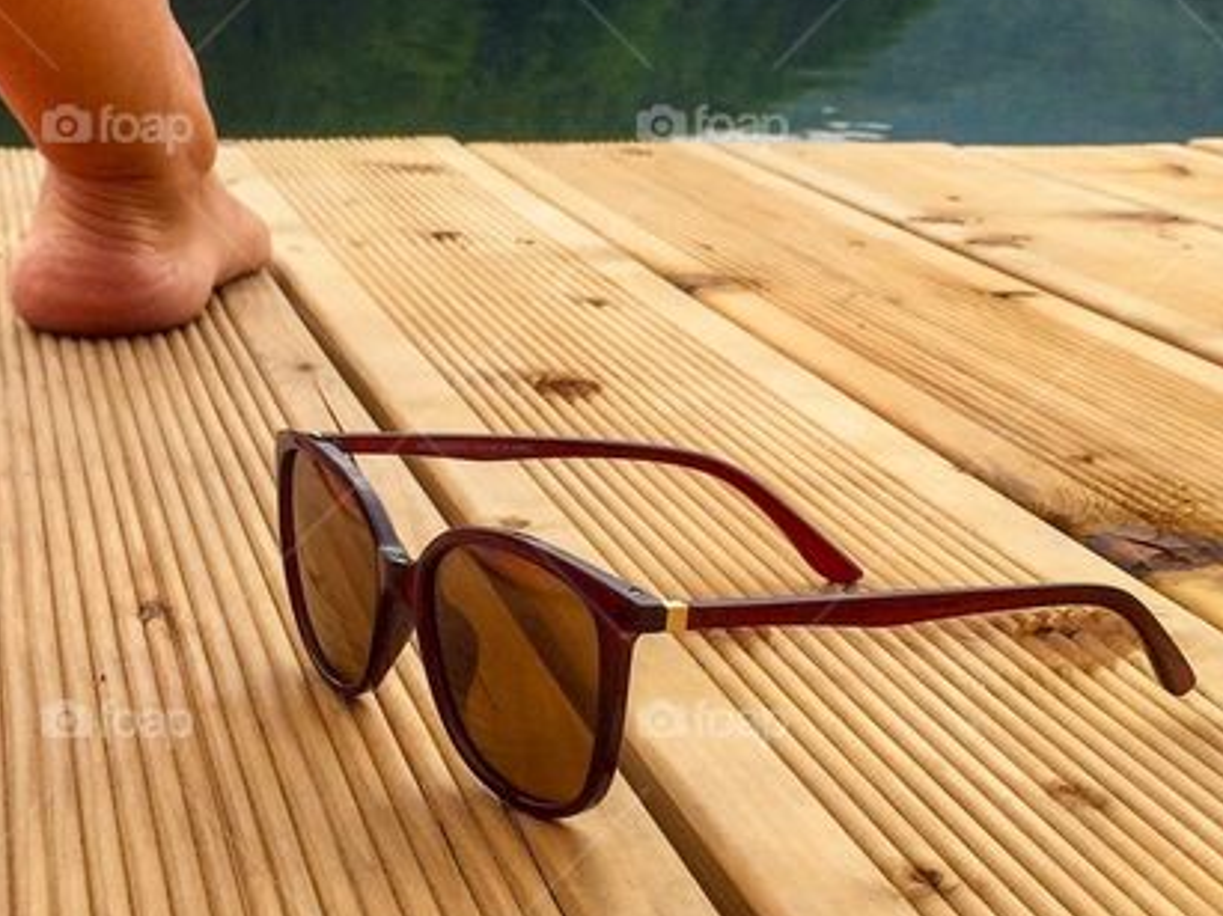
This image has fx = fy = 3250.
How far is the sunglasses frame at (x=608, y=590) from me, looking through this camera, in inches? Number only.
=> 21.7
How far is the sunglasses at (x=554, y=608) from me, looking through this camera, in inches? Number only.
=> 22.2
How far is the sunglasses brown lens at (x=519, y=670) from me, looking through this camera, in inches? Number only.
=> 22.6
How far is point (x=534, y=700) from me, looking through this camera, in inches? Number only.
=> 22.5
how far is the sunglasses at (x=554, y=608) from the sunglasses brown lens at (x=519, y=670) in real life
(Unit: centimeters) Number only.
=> 1.7
